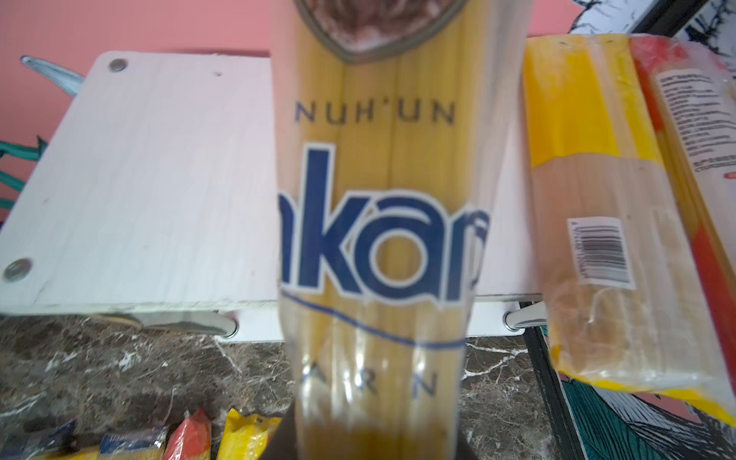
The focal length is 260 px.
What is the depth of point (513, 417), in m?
0.433
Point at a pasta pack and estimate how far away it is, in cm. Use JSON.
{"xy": [632, 334], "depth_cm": 12.0}
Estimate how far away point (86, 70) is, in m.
0.316
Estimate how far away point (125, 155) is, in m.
0.175
